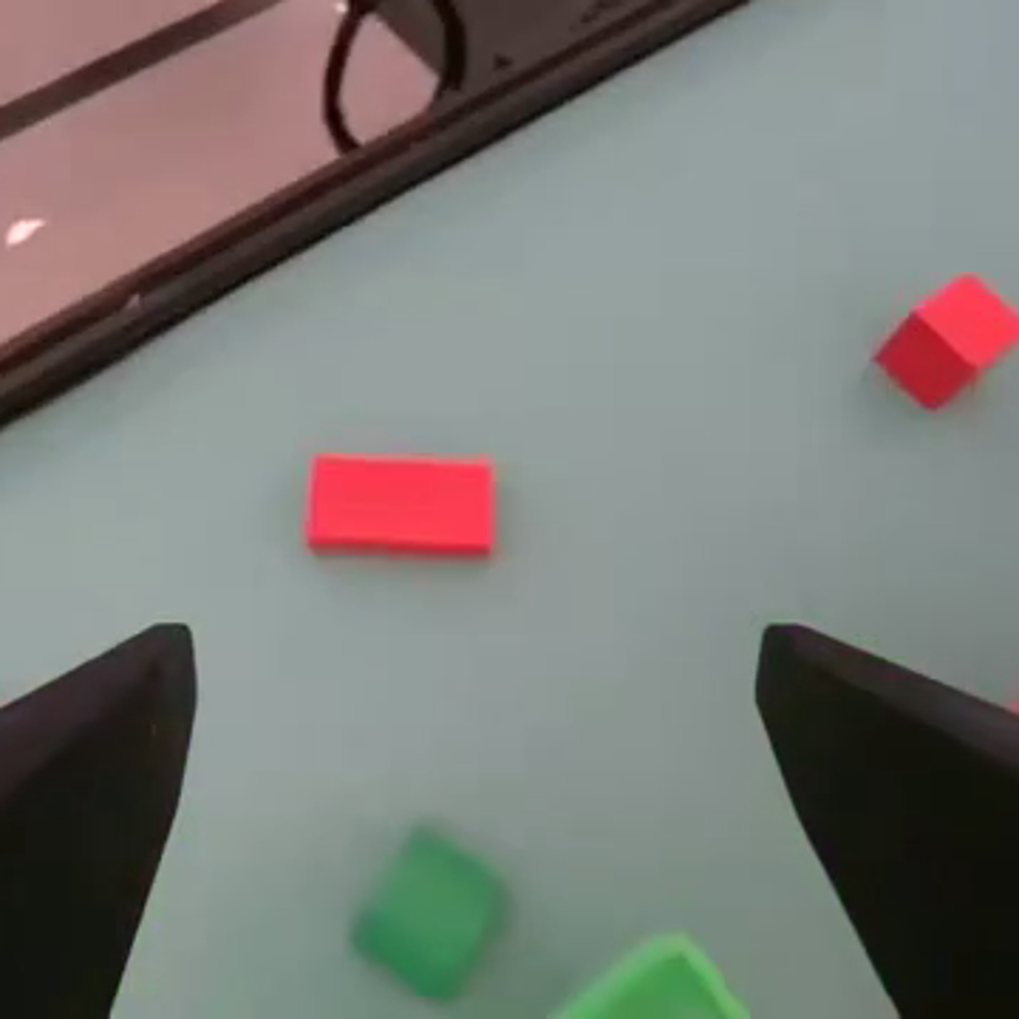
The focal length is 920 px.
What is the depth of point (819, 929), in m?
0.263
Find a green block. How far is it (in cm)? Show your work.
Position in the image: (428, 921)
Opposite edges: (381, 884), (482, 947)
Apparent size = sqrt((482 - 381)^2 + (947 - 884)^2) = 119 px
Actual size ≈ 3.1 cm
Distance = focal length * actual size / apparent size = 920 * 3.1 / 119 = 24.0 cm
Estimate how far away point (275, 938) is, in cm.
26.2
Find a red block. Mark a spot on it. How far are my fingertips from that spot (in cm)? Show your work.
Where the fingertips would meet: pixel (480, 678), depth ≈ 11.0 cm
Red block: pixel (958, 335), depth ≈ 30.9 cm
Ahead = object depth - fingertip depth = 30.9 - 11.0 = 19.9 cm
Right of the fingertips ≈ 18.1 cm
Down from the fingertips ≈ -8.1 cm
Straight-line distance = sqrt(ahead^2 + right^2 + down^2) = sqrt(19.9^2 + 18.1^2 + (-8.1)^2) = 28.1 cm
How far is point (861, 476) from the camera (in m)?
0.320
